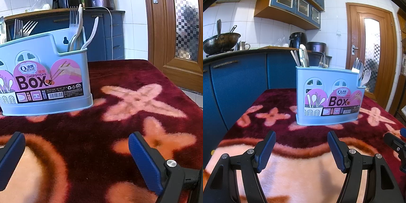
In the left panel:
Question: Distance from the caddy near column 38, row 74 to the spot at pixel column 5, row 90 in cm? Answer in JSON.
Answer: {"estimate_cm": 7.7}

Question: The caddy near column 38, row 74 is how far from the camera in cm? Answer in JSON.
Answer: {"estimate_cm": 20.8}

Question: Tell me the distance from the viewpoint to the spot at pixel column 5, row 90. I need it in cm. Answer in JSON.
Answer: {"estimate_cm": 21.7}

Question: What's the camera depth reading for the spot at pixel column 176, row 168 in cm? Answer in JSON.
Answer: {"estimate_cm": 7.1}

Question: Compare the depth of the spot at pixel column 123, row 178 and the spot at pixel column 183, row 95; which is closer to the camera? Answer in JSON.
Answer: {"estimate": "spot at pixel column 123, row 178"}

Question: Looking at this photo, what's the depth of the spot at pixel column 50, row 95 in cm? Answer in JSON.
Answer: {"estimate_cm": 23.3}

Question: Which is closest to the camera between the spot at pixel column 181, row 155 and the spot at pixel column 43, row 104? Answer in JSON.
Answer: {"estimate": "spot at pixel column 181, row 155"}

